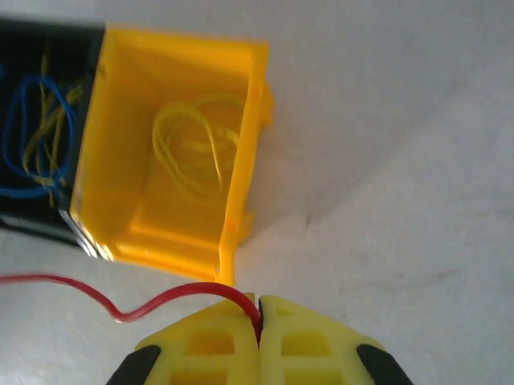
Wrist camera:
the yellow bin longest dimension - 180 mm.
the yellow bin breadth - 125 mm.
